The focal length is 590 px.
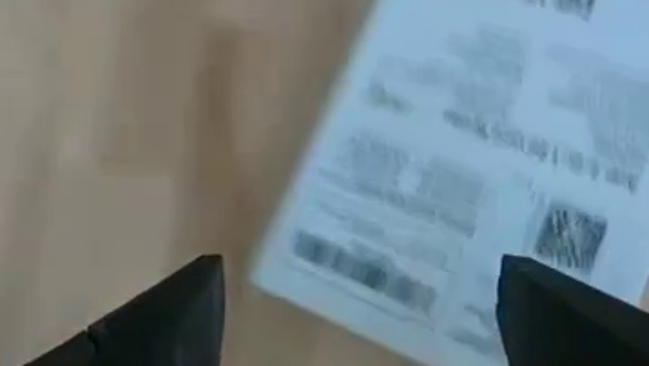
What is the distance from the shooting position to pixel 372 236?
138 mm

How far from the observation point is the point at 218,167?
0.17 m

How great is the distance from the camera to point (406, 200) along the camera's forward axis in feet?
0.45

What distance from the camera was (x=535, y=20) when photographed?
140 millimetres

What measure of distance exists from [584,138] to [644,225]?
2.3 cm

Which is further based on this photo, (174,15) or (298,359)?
(174,15)

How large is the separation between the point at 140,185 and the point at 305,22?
0.224ft

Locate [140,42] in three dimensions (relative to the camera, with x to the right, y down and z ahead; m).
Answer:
(-0.057, -0.044, 0.183)

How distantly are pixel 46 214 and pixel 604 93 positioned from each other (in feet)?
0.52

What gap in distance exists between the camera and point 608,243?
12.8 cm

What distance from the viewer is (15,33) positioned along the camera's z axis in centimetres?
19.1

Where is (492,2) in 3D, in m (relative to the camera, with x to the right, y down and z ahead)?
(0.040, -0.043, 0.143)

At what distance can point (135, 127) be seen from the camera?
0.18 metres

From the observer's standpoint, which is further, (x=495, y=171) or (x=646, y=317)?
(x=495, y=171)

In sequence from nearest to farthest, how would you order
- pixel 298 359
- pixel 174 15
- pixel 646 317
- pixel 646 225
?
pixel 646 317, pixel 646 225, pixel 298 359, pixel 174 15

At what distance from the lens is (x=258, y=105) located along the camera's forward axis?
0.17 meters

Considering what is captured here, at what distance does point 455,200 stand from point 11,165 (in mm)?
137

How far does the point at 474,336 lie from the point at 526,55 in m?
0.07

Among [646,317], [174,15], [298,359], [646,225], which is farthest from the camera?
[174,15]

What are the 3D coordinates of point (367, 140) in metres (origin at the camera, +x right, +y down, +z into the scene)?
(0.010, -0.010, 0.142)

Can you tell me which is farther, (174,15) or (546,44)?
(174,15)

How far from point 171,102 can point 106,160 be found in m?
0.03

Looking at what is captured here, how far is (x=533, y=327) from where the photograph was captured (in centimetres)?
9.1
